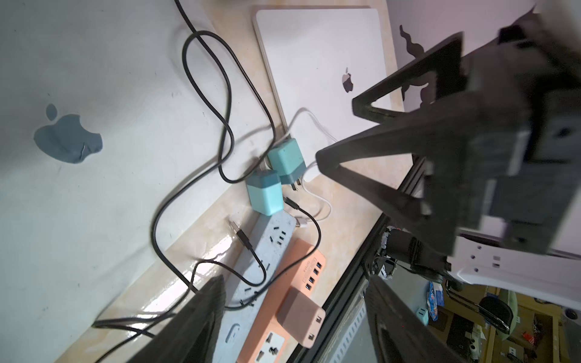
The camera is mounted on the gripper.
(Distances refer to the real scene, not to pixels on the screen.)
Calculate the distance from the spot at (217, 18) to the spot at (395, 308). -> 0.272 m.
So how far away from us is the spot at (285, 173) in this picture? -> 0.254 m.
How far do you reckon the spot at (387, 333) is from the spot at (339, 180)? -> 0.076 m.
